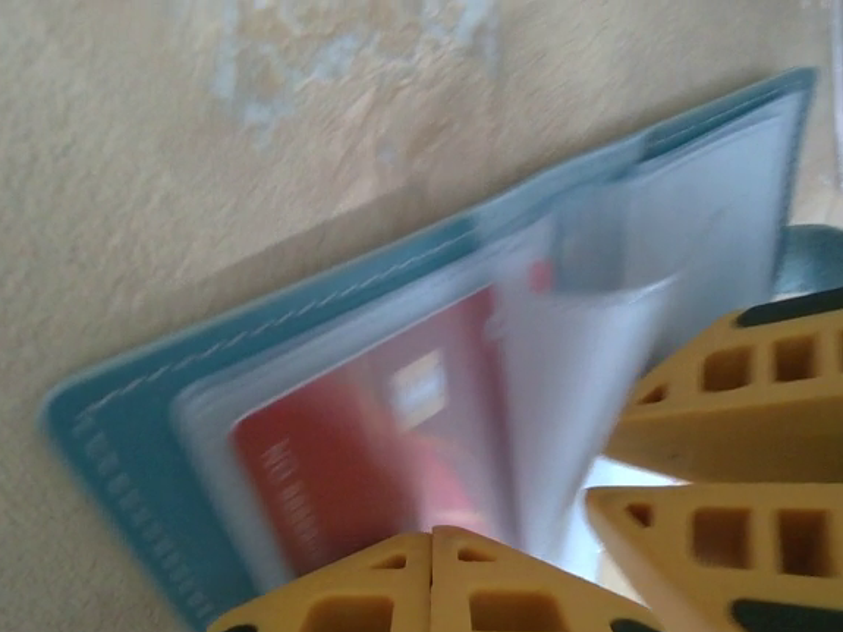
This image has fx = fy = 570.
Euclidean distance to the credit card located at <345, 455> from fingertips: 0.02 m.
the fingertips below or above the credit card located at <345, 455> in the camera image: Below.
